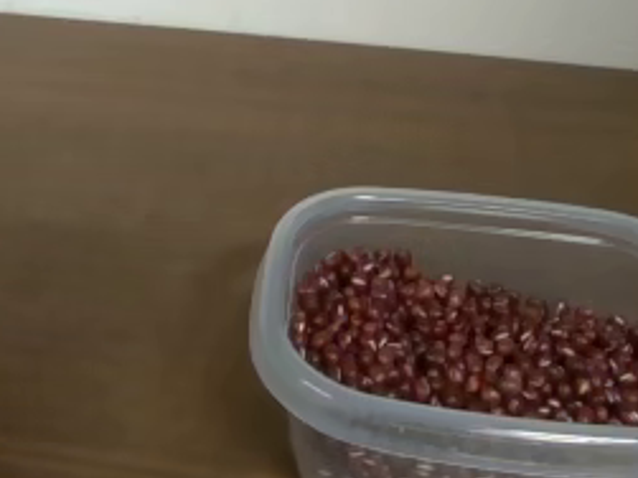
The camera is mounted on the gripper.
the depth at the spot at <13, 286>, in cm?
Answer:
37.1 cm.
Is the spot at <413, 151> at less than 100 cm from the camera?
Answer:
Yep.
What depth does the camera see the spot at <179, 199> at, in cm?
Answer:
43.8 cm.
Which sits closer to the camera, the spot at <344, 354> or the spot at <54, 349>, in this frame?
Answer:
The spot at <344, 354>.
